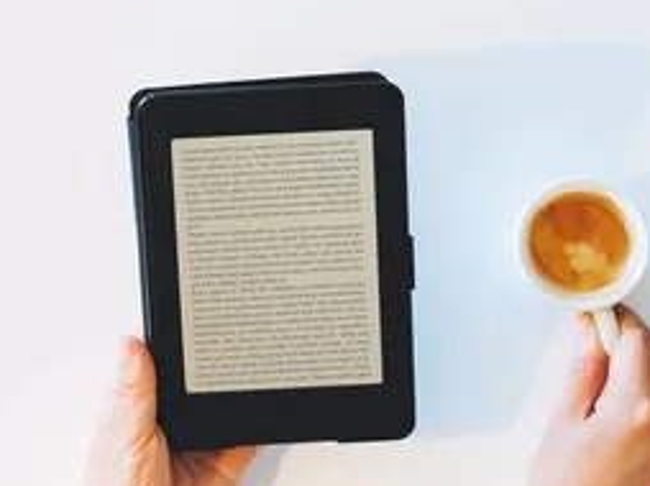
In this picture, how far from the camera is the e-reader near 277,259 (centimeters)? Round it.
That's 124 cm.

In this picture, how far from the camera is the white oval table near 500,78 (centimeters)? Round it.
That's 130 cm.

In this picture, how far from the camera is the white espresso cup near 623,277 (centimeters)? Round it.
That's 128 cm.

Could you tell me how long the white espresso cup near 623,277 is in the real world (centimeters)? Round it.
Roughly 9 cm at its longest.

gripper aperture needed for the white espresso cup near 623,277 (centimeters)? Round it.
Close to 6 cm.

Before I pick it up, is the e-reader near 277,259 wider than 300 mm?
nope

